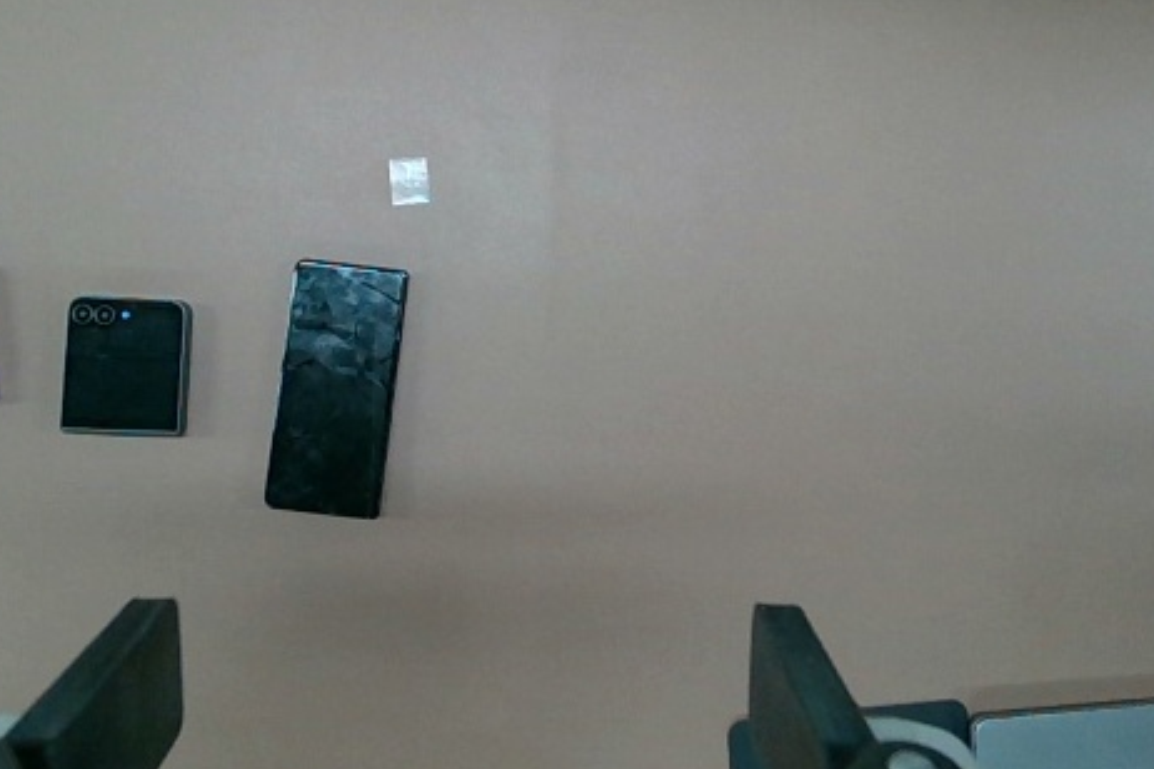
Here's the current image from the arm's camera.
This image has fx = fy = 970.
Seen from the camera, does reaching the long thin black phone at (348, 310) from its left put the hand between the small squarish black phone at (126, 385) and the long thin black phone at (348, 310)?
Yes.

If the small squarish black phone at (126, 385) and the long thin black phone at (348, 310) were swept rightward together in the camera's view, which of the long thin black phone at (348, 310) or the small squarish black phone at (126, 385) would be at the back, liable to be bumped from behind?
The small squarish black phone.

